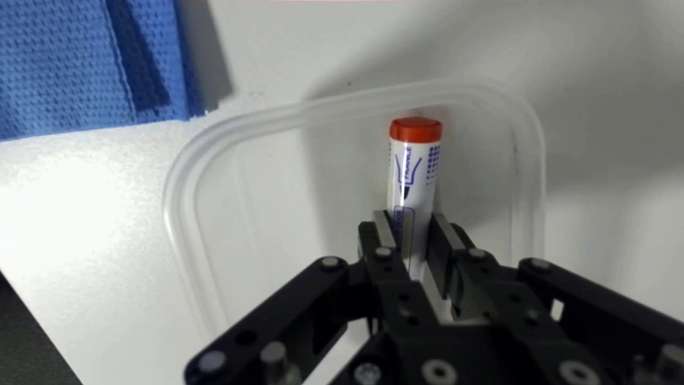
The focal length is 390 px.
**Question:** What's nearer the camera in this picture, the marker or the shallow translucent plastic tub?
**Answer:** the marker

**Question:** Along whichever side is longest, how long is the marker?
**Answer:** 5.7 centimetres

**Question:** Give me the width of the marker, please.
**Answer:** 1.9 centimetres

